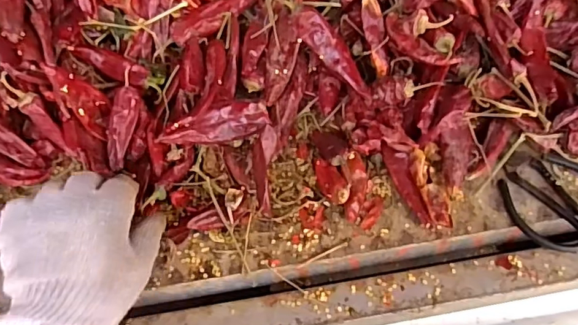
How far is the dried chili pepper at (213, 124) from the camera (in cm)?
49.1
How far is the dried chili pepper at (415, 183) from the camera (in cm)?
47.0
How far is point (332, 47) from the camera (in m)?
0.484
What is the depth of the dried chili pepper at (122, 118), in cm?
48.0
